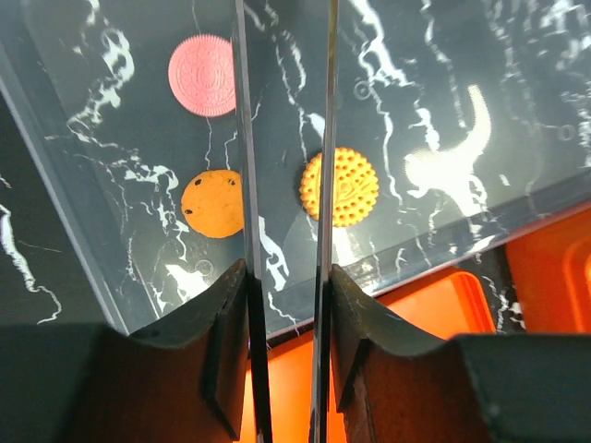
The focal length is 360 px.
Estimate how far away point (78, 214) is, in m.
0.207
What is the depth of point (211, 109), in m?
0.211
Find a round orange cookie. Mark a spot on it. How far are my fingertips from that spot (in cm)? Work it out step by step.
Where the fingertips would meet: pixel (292, 271), depth ≈ 14.9 cm
Round orange cookie: pixel (212, 197), depth ≈ 21.4 cm
Forward = object depth − fingertip depth = 21.4 − 14.9 = 6.5 cm
Right of the fingertips ≈ -4.8 cm
Down from the fingertips ≈ -3.5 cm
Distance = √(forward² + right² + down²) = √(6.5² + (-4.8)² + (-3.5)²) = 8.8 cm
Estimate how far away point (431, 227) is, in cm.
24.4
